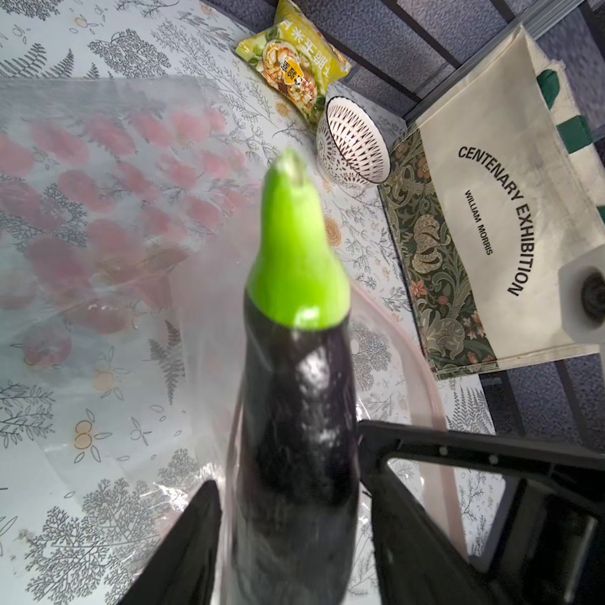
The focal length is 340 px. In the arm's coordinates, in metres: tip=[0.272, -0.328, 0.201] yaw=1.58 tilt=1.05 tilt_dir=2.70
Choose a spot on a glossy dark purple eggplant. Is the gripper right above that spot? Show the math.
Glossy dark purple eggplant: pixel (301, 398)
Spot straight below the gripper: (292, 492)
Offset right in the image ≈ -0.021 m, after correcting for the viewing angle (in raw pixels, the point is right of the landing spot)
Offset up in the image ≈ 0.018 m
Image right, in the arm's axes = (cos(yaw), sin(yaw)) = (cos(1.58), sin(1.58)) = (-0.009, 1.000)
Image up, in the arm's axes = (-sin(yaw), cos(yaw)) = (-1.000, -0.009)
Move = offset right * image right + offset up * image up = -0.021 * (-0.009, 1.000) + 0.018 * (-1.000, -0.009) = (-0.018, -0.021) m
Goal = tip + move = (0.272, -0.328) + (-0.018, -0.021) = (0.254, -0.349) m
Distance to move = sqrt((-0.018)^2 + (-0.021)^2) = 0.028 m
Lined up (within 0.02 m)? 0.028 >= 0.02, so no
